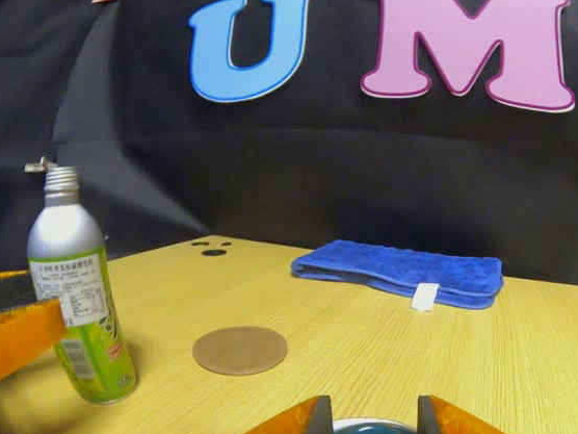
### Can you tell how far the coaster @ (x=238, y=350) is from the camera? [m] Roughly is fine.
0.32 meters

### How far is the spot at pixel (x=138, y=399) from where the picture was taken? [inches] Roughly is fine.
9 inches

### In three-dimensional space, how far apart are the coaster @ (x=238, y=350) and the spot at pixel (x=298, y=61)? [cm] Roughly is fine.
59 centimeters

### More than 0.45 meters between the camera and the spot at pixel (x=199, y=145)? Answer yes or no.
yes

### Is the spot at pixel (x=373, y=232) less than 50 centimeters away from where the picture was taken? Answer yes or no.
no

